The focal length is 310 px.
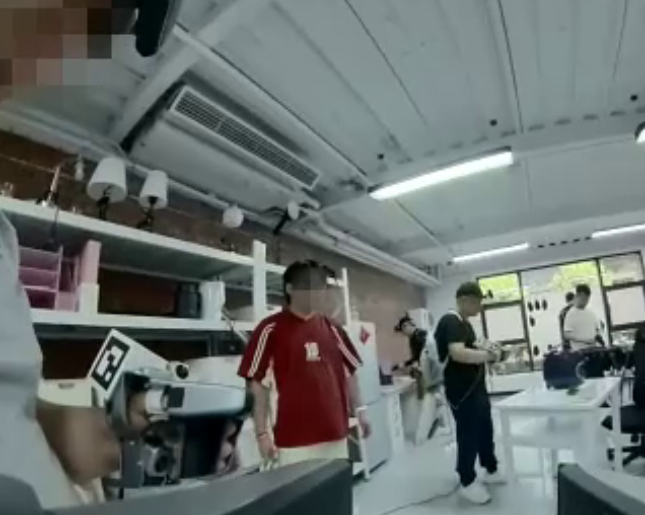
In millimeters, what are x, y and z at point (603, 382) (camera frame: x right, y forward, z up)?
(1789, 1299, -793)

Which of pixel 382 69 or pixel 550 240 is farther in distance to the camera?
pixel 550 240

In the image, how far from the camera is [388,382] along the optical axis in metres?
3.773

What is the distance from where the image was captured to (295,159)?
2552 millimetres

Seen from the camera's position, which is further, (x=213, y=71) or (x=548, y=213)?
(x=548, y=213)

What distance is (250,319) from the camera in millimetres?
2222

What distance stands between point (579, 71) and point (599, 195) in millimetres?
2320

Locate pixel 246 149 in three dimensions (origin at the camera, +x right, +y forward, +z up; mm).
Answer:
(-560, 2301, 764)

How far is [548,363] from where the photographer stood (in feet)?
4.856

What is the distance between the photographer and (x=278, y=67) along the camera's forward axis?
1972mm

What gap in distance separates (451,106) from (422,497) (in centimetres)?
306.3

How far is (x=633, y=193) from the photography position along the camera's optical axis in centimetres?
263.7

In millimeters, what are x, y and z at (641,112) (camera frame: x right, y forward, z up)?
(2435, 1554, 1422)

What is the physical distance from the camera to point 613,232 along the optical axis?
10.198ft

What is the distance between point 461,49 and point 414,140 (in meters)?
0.971

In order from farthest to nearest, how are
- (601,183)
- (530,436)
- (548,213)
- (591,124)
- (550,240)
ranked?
(550,240) → (548,213) → (601,183) → (591,124) → (530,436)

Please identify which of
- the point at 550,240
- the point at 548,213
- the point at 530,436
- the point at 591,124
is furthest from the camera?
the point at 550,240

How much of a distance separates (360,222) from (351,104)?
2.100 meters

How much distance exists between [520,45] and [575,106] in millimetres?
818

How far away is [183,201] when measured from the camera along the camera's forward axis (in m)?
2.707

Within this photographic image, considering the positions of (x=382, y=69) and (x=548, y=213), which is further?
(x=548, y=213)

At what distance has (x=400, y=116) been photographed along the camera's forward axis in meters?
2.313

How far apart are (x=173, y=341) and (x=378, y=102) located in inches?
88.35
